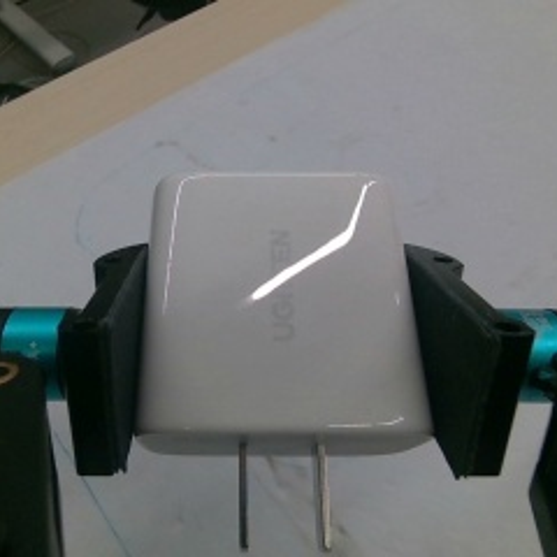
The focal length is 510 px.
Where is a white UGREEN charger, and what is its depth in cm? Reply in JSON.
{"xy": [284, 365], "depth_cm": 8.7}
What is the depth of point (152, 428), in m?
0.084
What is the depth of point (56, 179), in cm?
25.9
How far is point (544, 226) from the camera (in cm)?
22.4
